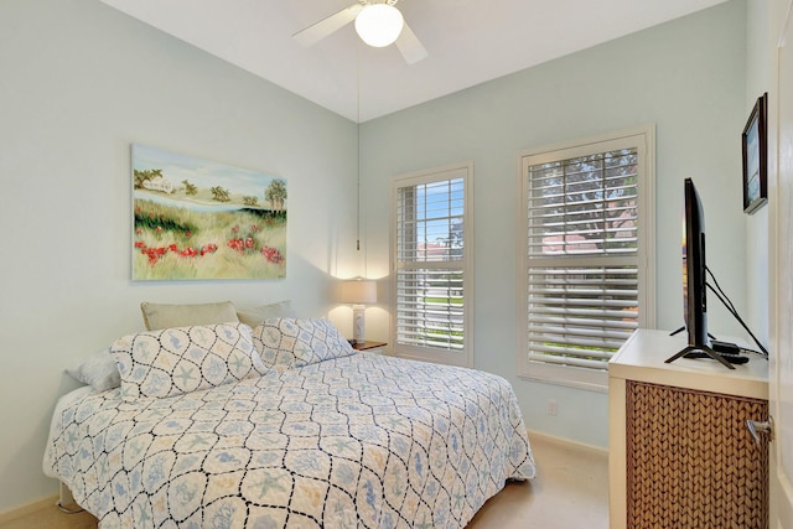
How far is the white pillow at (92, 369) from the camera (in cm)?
208.8
